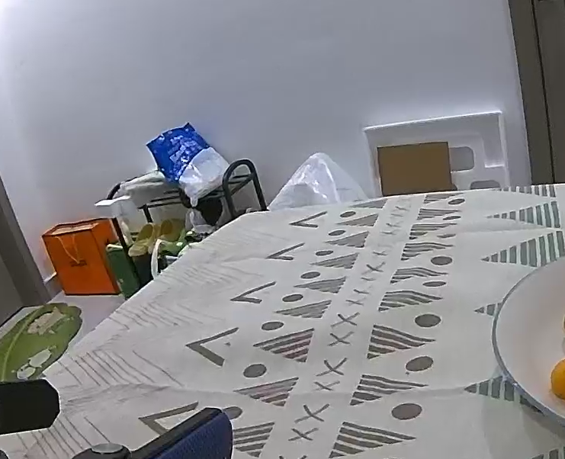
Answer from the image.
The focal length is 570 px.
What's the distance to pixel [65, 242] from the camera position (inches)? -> about 103.3 inches
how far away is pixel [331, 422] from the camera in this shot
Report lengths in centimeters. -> about 33.9 centimeters
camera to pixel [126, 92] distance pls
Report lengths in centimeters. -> about 230.2 centimeters
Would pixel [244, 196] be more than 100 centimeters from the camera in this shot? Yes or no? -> yes
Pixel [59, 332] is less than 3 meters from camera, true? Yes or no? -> yes
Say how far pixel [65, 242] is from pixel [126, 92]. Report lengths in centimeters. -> about 79.7 centimeters
